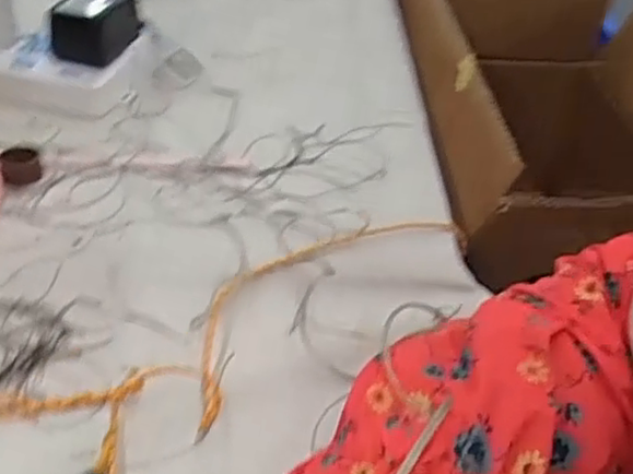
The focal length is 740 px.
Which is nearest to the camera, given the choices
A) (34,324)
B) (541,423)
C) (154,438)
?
(541,423)

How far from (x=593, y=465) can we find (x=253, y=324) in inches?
7.18

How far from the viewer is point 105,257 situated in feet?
1.462

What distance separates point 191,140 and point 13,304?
0.193 metres

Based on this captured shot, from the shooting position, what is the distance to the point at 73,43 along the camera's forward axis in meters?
0.553

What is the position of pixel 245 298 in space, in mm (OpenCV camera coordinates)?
(-42, 36, 431)

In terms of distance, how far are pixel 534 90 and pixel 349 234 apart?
51.1cm

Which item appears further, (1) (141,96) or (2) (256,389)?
(1) (141,96)

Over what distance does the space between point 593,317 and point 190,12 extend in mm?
485

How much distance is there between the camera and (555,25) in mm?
958

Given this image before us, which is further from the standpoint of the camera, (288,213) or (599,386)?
(288,213)

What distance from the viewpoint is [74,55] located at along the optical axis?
56.2 centimetres

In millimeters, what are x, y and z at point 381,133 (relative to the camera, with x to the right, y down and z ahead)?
(46, -78, 570)

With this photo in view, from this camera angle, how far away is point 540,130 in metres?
0.949

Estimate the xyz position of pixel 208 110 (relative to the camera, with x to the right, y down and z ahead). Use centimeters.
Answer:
(-8.7, -10.0, 57.9)

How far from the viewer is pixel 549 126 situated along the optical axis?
944mm

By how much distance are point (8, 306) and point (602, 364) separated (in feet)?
1.012

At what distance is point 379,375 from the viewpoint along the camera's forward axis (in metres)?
0.346

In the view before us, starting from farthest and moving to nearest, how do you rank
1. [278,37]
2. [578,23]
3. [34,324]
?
[578,23] → [278,37] → [34,324]

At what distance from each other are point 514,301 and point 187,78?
1.136 ft

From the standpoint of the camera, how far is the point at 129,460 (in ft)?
1.170

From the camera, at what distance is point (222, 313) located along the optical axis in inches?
16.44
